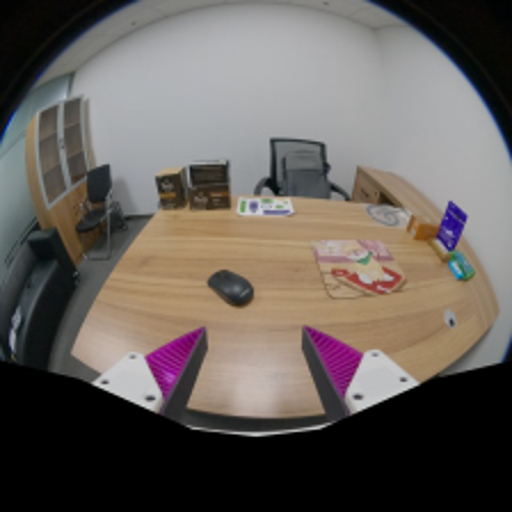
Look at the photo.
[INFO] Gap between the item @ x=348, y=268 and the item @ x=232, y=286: 16.4 centimeters
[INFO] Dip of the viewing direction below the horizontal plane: 41°
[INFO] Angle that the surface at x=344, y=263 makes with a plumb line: 89°
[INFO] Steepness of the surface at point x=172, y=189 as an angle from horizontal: 90°
